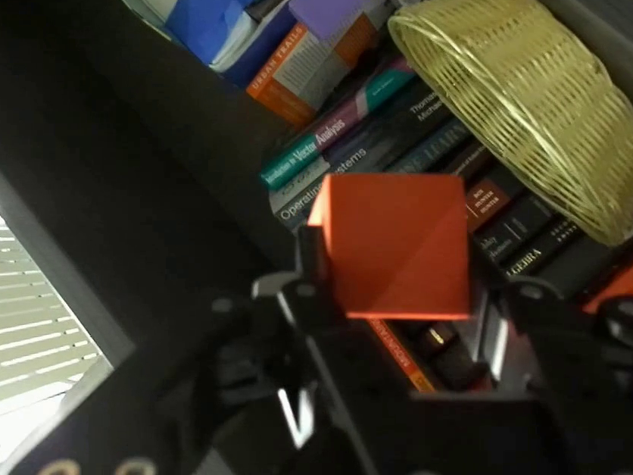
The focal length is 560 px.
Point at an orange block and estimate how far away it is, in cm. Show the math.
Position in the image: (391, 216)
Opposite edges: (389, 174), (389, 318)
Size in the image = 318 - 174 = 144 px
Actual size ≈ 3.8 cm
Distance = focal length · actual size / size in the image = 560 · 3.8 / 144 = 14.8 cm
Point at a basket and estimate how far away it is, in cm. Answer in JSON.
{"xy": [495, 55], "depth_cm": 31.5}
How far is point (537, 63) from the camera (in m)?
0.321
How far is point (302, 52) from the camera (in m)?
0.505
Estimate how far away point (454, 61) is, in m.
0.444
